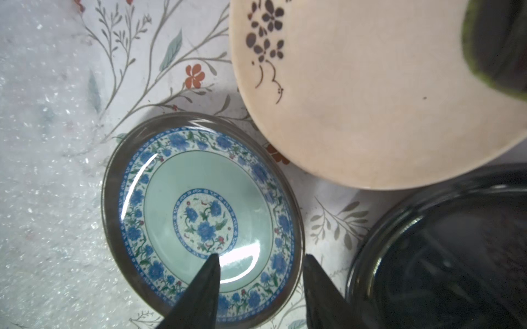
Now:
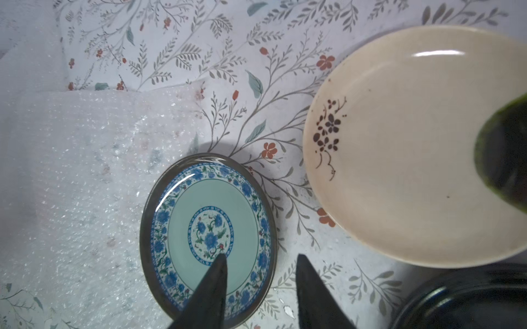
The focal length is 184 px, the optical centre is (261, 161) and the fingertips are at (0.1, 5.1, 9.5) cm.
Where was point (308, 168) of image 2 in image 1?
[243, 89]
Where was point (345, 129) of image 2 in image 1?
[291, 22]
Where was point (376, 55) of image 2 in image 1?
out of view
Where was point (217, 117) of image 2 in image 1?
[113, 38]
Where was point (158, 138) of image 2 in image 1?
[36, 86]
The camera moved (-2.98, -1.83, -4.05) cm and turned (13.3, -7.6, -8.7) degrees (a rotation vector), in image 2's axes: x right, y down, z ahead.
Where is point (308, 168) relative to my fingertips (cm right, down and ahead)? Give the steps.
Match in image 1: (243, 89)
Lens distortion: small, but non-square pixels can throw off triangulation
Depth by eye ≈ 15.0 cm
Right of the camera = (x - centre x) * depth / focal length = (308 - 261) * 15.0 / 184 = 3.8 cm
Down from the camera = (y - centre y) * depth / focal length = (168 - 161) * 15.0 / 184 = 0.6 cm
From the fingertips = (right, down, depth) - fingertips = (3.8, 0.6, 15.0) - (0.1, 5.1, 9.5) = (3.7, -4.5, 5.5) cm
Between the fingers? no
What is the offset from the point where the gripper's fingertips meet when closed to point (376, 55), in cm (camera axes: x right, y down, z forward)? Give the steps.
Match in image 1: out of view, so can't triangulate
Depth by eye ≈ 14.4 cm
Right of the camera ≈ 9.0 cm
Down from the camera ≈ -7.7 cm
From the fingertips = (right, down, depth) - fingertips = (9.0, -7.7, 14.4) - (0.1, 5.1, 9.5) = (8.9, -12.8, 4.9) cm
Between the fingers? no
